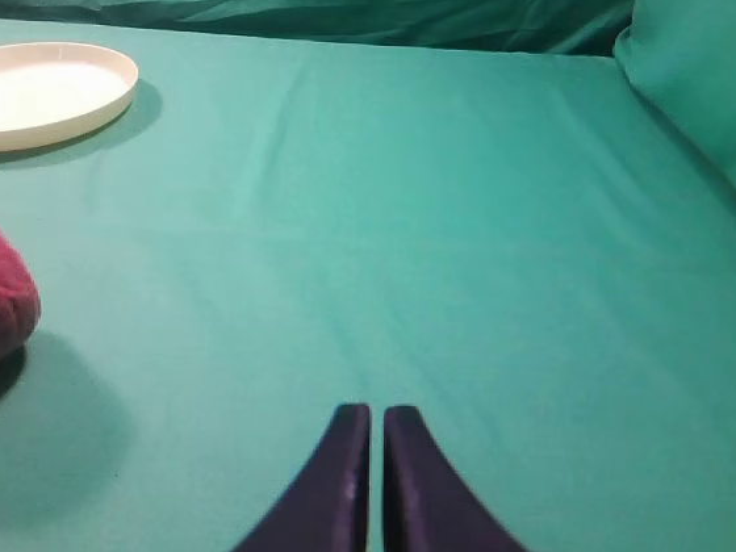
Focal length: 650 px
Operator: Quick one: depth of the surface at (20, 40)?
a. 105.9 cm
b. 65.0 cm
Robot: b. 65.0 cm
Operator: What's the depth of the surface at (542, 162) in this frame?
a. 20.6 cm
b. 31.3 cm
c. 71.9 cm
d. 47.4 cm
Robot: d. 47.4 cm
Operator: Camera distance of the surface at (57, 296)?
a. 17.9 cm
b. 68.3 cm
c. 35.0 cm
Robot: c. 35.0 cm
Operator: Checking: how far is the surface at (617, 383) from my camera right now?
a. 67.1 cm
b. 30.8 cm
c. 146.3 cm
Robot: b. 30.8 cm
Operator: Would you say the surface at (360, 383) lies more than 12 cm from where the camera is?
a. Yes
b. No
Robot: a. Yes
